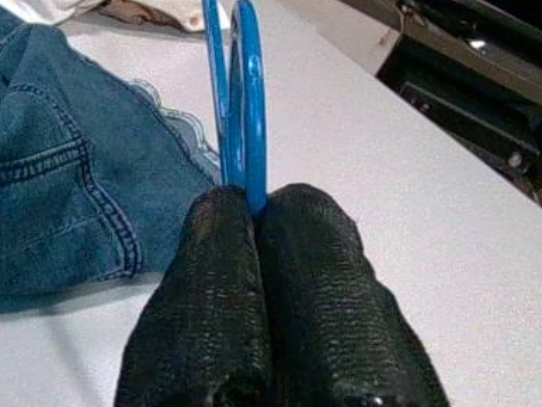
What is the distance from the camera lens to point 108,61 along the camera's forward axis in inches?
18.23

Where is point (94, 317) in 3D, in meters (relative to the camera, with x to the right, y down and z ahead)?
(-0.088, 0.057, 0.278)

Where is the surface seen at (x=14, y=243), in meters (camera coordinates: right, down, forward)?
(-0.110, 0.017, 0.233)

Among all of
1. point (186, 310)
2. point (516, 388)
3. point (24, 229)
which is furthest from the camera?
point (516, 388)

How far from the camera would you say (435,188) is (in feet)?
1.820

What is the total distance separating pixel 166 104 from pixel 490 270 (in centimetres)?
29.8

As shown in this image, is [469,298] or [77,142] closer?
[77,142]

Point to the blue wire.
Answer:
(243, 104)

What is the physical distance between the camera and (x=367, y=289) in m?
0.067

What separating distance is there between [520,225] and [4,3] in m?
0.509

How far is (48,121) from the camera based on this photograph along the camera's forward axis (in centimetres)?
25.7

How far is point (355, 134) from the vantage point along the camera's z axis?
56.6 cm

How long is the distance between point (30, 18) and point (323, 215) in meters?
0.428

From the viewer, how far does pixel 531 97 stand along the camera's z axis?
1.404 m

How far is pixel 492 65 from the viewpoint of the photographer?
1384 millimetres

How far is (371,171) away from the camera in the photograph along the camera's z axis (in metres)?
0.523

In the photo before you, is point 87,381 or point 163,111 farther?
point 163,111
